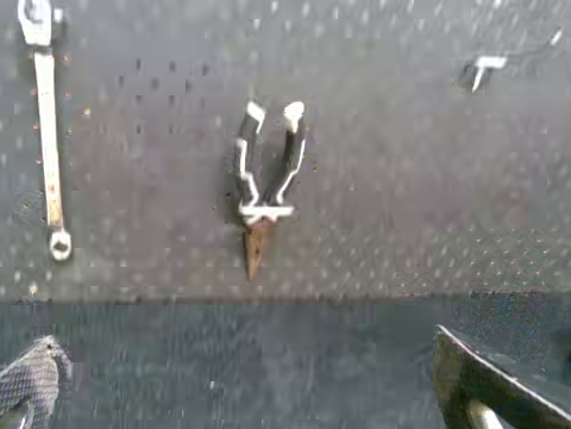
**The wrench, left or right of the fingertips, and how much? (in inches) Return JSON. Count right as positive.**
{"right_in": -6.1}

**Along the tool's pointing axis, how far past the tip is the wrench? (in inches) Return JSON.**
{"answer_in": 8.9}

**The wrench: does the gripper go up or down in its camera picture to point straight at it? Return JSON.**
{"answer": "up"}

